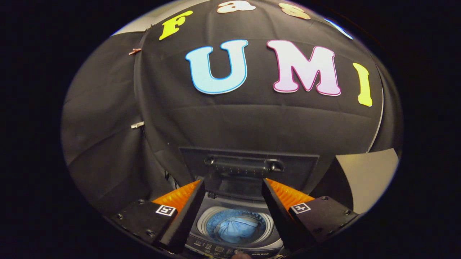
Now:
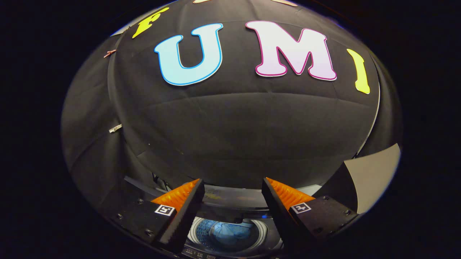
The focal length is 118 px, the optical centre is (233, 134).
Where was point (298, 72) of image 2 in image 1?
[307, 88]
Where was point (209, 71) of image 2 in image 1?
[235, 83]
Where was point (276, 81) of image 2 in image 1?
[289, 96]
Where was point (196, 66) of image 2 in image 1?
[225, 78]
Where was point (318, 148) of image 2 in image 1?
[323, 156]
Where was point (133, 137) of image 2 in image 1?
[154, 136]
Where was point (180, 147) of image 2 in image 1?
[199, 148]
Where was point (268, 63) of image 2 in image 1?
[283, 81]
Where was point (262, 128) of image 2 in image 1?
[275, 136]
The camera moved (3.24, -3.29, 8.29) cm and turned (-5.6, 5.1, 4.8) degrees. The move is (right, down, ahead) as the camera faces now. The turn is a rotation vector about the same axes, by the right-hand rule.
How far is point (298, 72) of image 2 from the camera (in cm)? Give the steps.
In image 1: (307, 88)
Lens distortion: too large to triangulate
Depth by eye ≈ 33.0 cm
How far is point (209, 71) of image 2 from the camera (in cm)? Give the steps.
In image 1: (235, 83)
Lens distortion: too large to triangulate
Depth by eye ≈ 37.7 cm
